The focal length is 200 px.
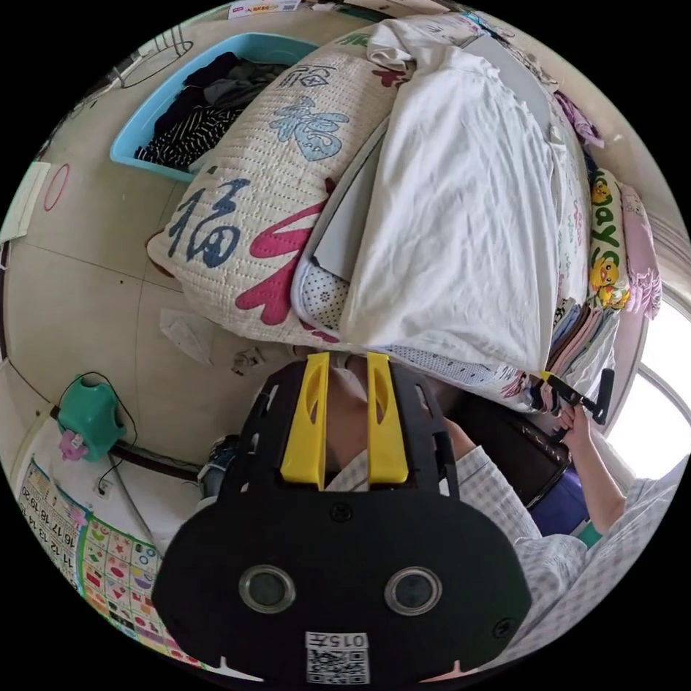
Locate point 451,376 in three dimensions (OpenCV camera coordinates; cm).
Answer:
(20.7, 5.9, 36.7)

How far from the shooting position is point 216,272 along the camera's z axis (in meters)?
0.165

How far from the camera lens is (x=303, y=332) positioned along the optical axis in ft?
0.795

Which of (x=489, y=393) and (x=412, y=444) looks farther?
(x=489, y=393)

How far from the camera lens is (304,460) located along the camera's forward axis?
64mm

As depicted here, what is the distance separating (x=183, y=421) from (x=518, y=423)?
1.690 metres

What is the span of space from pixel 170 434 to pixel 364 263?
1.080 m

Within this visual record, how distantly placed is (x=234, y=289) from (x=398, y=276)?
0.166 m

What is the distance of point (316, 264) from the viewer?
0.183 metres

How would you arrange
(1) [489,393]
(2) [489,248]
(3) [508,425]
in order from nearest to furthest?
(2) [489,248], (1) [489,393], (3) [508,425]

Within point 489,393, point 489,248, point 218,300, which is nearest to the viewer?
point 218,300

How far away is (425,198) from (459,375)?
31.9 centimetres

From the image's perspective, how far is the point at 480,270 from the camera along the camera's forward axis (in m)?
0.247

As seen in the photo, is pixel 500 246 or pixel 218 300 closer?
pixel 218 300

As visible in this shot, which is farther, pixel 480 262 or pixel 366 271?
pixel 480 262

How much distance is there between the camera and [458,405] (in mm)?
1282

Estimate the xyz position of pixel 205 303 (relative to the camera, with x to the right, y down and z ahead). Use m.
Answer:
(-0.154, -0.047, 0.192)

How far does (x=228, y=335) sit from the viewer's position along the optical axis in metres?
0.644

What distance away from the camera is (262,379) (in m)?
0.750

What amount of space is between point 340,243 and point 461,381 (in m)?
0.372

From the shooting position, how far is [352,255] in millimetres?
189

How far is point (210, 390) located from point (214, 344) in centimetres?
20.0

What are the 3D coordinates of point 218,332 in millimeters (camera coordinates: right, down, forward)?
(-437, -48, 627)
